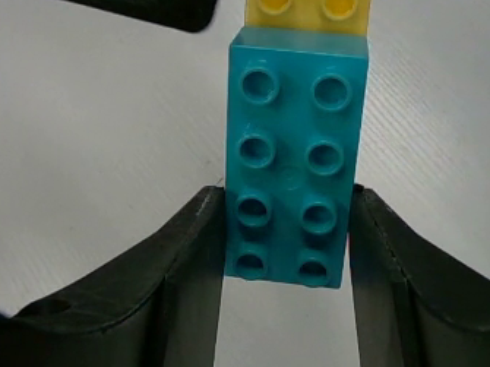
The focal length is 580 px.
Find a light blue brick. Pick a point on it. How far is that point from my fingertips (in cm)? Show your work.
Where the fingertips would meet: at (286, 199), depth ~ 14.9 cm
Light blue brick: at (296, 81), depth ~ 12.9 cm
Forward = object depth - fingertip depth = 12.9 - 14.9 = -2.0 cm
Right of the fingertips ~ 0.2 cm
Down from the fingertips ~ -2.9 cm
Total distance = sqrt(forward**2 + right**2 + down**2) = sqrt((-2.0)**2 + 0.2**2 + (-2.9)**2) = 3.5 cm
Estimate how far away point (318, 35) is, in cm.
14.0
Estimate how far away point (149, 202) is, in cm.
34.4
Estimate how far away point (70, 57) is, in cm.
38.2
